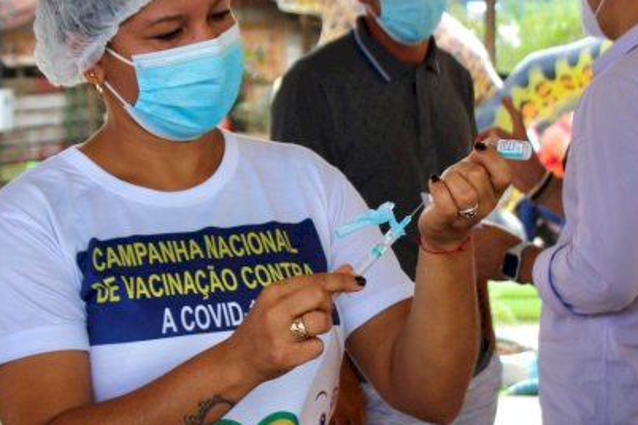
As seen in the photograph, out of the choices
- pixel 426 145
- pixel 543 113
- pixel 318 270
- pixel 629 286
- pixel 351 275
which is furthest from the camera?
pixel 543 113

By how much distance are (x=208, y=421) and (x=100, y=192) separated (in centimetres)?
35

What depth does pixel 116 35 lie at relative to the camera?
1879mm

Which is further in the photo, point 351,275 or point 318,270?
point 318,270

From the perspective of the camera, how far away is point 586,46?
9908mm

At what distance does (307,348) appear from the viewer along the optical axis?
153cm

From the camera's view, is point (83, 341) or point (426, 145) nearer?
point (83, 341)

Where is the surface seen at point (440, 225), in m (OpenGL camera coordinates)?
(0.13, -0.01, -1.60)

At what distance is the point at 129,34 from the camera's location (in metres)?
1.87

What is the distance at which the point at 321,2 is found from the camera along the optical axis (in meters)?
9.71

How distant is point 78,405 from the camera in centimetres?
165

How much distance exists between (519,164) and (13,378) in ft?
4.71

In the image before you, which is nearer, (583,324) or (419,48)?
(583,324)

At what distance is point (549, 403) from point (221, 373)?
0.93 meters

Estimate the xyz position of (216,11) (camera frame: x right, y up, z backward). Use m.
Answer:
(-0.13, 0.26, -1.89)

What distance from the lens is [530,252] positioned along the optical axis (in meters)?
2.53

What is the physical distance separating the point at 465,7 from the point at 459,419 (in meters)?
11.8

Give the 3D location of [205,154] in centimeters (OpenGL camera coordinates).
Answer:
(-15, 8, -190)

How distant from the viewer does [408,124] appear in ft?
9.94

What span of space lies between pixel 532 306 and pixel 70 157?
331 inches

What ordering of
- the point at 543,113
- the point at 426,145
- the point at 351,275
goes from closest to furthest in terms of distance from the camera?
1. the point at 351,275
2. the point at 426,145
3. the point at 543,113

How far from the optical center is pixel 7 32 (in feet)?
49.2

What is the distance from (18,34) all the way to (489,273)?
1310 cm
